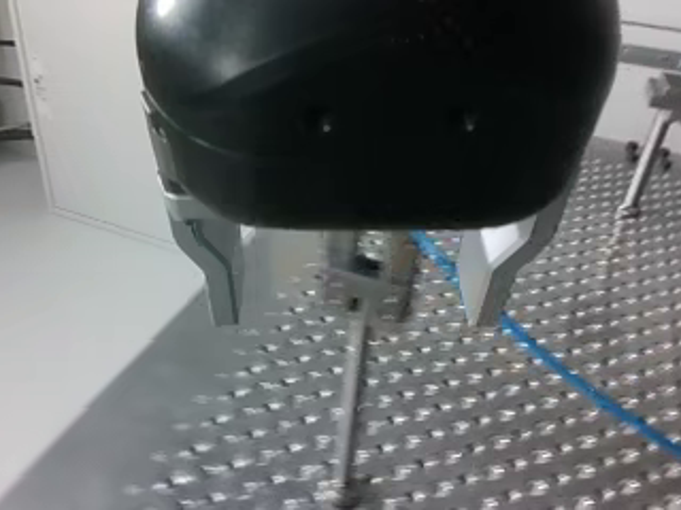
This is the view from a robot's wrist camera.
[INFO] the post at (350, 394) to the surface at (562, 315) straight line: 8.6in
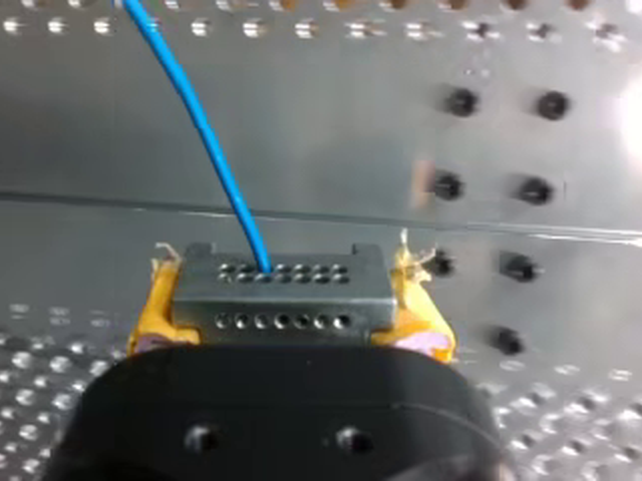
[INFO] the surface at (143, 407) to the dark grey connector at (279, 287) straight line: 1.9in
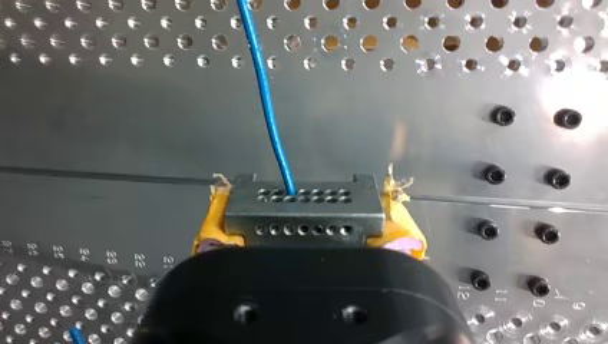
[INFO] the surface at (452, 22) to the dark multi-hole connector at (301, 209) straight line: 5.8in
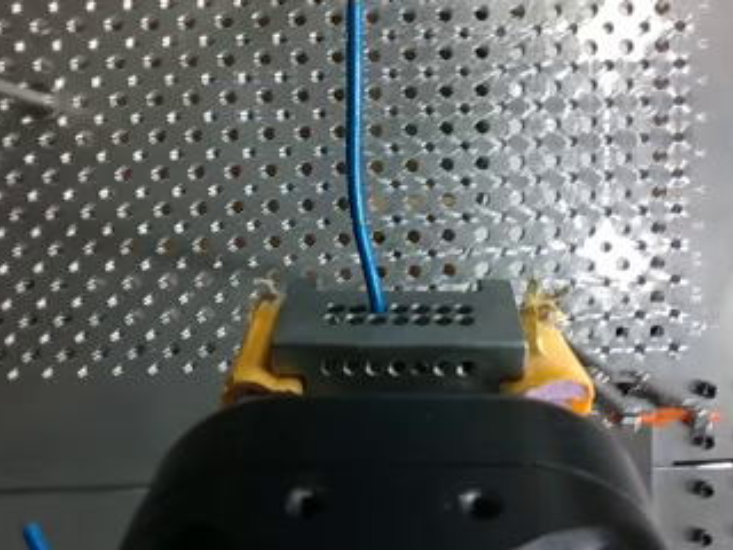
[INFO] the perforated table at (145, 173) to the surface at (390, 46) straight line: 6.0in
